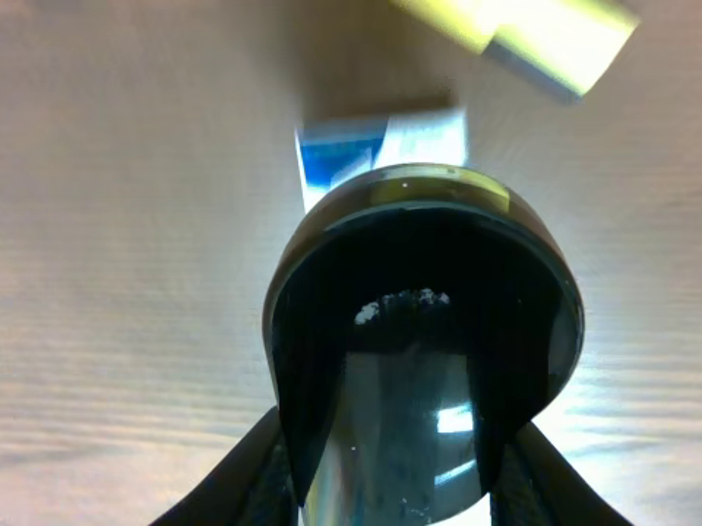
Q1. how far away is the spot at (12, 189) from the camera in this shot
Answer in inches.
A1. 7.1 inches

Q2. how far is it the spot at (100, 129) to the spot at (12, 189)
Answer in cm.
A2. 4.3 centimetres

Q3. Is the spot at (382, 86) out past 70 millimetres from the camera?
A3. yes

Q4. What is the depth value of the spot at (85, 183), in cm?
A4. 17.7 centimetres

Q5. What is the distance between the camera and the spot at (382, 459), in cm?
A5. 9.3 centimetres

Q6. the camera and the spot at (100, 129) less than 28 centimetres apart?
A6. yes

